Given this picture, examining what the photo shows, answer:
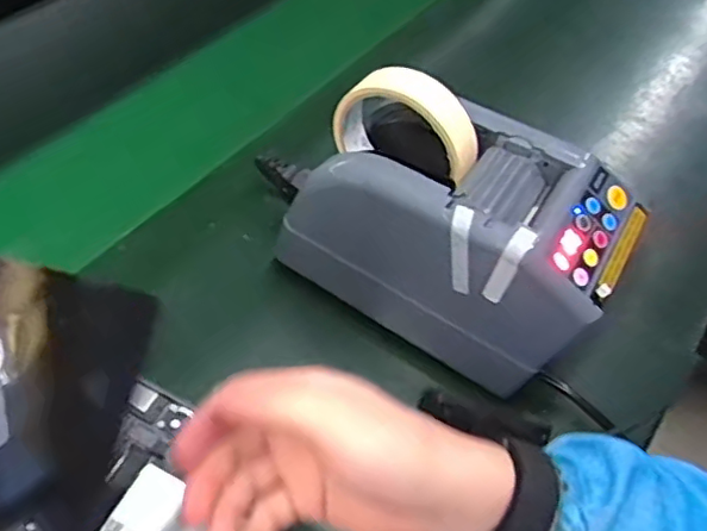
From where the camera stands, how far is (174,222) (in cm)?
52.4

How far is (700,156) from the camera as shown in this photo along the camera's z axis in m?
0.664

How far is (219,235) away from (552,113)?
467 millimetres

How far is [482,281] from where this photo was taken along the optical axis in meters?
0.397

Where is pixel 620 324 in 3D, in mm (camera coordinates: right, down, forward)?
(207, 46, 523)

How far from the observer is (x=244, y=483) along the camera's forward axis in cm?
32.5

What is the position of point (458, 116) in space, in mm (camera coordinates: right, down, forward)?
(63, -89, 400)

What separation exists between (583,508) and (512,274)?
0.421ft

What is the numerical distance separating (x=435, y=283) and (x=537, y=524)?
15.9cm

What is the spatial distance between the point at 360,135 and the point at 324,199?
2.23 inches

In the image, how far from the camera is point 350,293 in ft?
1.564

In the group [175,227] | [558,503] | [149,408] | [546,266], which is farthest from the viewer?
[175,227]

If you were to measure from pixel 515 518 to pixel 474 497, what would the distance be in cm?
2.5

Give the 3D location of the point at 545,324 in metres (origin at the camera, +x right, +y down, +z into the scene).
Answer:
(0.112, 0.034, 0.393)

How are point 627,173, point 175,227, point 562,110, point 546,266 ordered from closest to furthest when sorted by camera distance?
point 546,266 → point 175,227 → point 627,173 → point 562,110

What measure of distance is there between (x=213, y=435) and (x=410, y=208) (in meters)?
0.170

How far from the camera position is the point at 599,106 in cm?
74.0

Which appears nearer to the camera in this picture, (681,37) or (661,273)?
(661,273)

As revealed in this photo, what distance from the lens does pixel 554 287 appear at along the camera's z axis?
1.228 ft

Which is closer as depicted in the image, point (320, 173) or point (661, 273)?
point (320, 173)

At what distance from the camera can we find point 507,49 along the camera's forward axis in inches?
30.88

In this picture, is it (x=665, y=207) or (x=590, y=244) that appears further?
(x=665, y=207)

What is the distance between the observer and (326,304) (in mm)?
494
